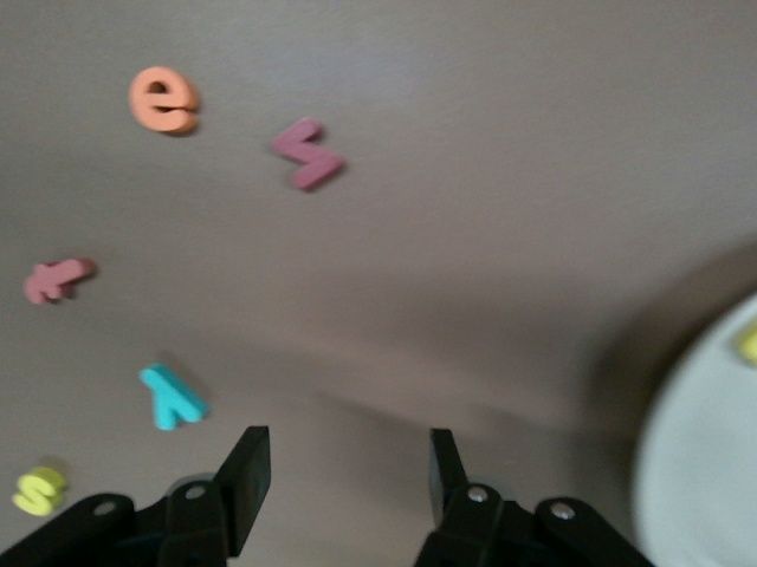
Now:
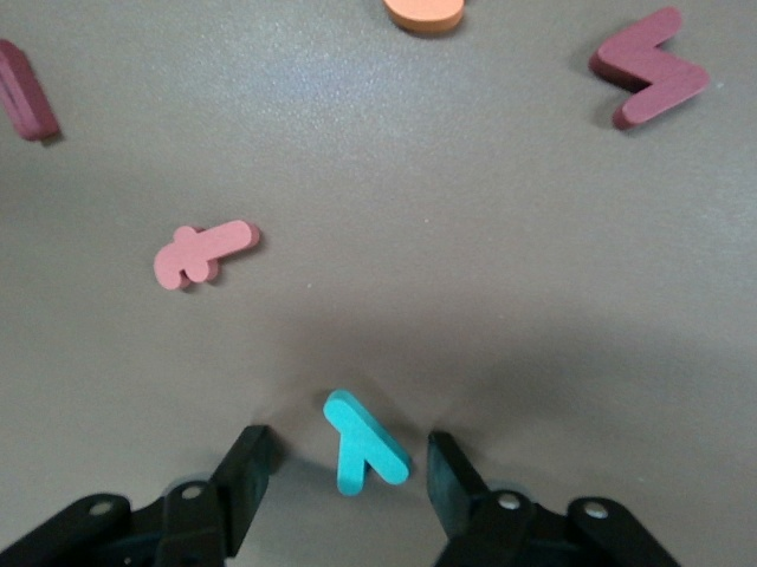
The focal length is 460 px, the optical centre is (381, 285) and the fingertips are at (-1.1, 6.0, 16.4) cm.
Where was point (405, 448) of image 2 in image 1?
[201, 399]
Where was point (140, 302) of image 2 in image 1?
[22, 312]
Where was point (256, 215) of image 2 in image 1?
[89, 253]
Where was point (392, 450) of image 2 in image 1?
[189, 401]
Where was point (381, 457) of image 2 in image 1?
[182, 405]
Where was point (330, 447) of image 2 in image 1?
[146, 399]
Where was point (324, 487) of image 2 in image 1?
[146, 425]
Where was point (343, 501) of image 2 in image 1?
[165, 435]
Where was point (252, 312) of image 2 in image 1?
[94, 315]
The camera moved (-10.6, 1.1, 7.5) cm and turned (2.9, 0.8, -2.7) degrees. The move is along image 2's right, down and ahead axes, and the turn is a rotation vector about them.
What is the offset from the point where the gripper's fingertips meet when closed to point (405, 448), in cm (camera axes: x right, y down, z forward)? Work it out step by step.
In image 1: (201, 399)
Lens distortion: small
With the camera's turn undone = (201, 399) rotated by (-2.9, -0.8, 2.7) degrees = (185, 416)
Parallax in x = 185 − 405 = -220 px
Pixels from centre = 185 − 381 = -196 px
Depth = (focal length × move right − pixels from centre × move ahead) ÷ parallax = (460 × (-10.6) − (-196) × 7.5) ÷ (-220) = (-4876 − (-1470)) ÷ (-220) = -3406 ÷ (-220) = 15.5 cm
Right of the camera = (x − centre x) × depth ÷ focal length = (405 − 381) × 15.5 ÷ 460 = 0.8 cm
Down from the camera = (y − centre y) × depth ÷ focal length = (448 − 285) × 15.5 ÷ 460 = 5.5 cm
Offset = (right, down, depth) − fingertips = (0.8, 5.5, 15.5) − (-1.1, 6.0, 16.4) = (1.9, -0.5, -0.9) cm
If I closed now, would that point be between the fingertips? yes
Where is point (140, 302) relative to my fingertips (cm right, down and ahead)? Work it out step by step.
In image 1: (22, 312)
Lens distortion: small
With the camera's turn undone = (22, 312) rotated by (-2.9, -0.8, 2.7) degrees = (9, 318)
Parallax in x = 9 − 140 = -131 px
Pixels from centre = 9 − 381 = -372 px
Depth = (focal length × move right − pixels from centre × move ahead) ÷ parallax = (460 × (-10.6) − (-372) × 7.5) ÷ (-131) = (-4876 − (-2790)) ÷ (-131) = -2086 ÷ (-131) = 15.9 cm
Right of the camera = (x − centre x) × depth ÷ focal length = (140 − 381) × 15.9 ÷ 460 = -8.3 cm
Down from the camera = (y − centre y) × depth ÷ focal length = (302 − 285) × 15.9 ÷ 460 = 0.6 cm
Offset = (right, down, depth) − fingertips = (-8.3, 0.6, 15.9) − (-1.1, 6.0, 16.4) = (-7.2, -5.4, -0.5) cm
If I closed now, would that point be between the fingertips? no
